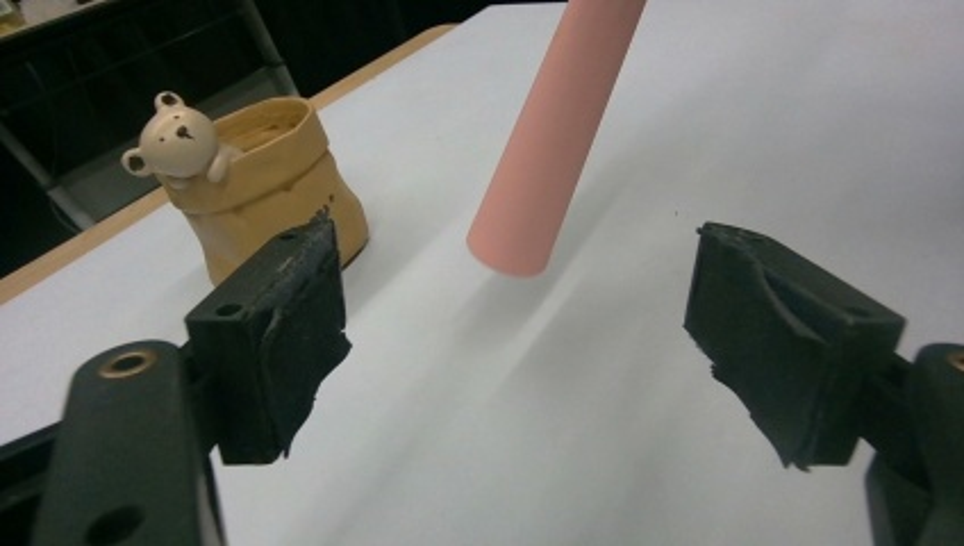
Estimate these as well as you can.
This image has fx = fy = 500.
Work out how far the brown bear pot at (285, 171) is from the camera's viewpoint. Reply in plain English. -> Close to 218 mm.
